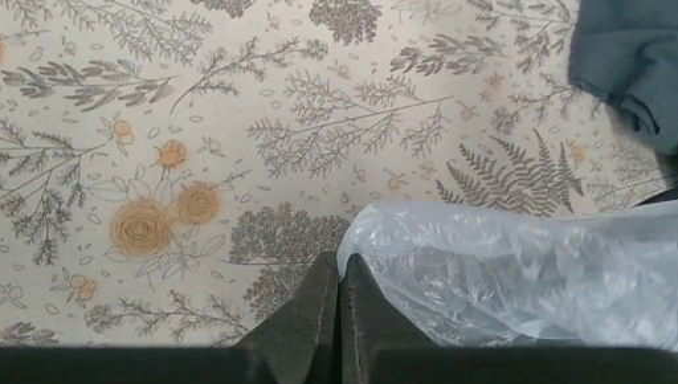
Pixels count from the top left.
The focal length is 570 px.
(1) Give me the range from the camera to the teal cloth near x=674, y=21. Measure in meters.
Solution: 0.489
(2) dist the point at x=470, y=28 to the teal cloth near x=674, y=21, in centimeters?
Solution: 18.4
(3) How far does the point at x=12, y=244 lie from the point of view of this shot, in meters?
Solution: 0.367
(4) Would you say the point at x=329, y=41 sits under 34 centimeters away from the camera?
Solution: No.
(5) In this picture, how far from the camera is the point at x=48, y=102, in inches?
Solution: 15.2
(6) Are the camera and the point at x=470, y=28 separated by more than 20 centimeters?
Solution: Yes.
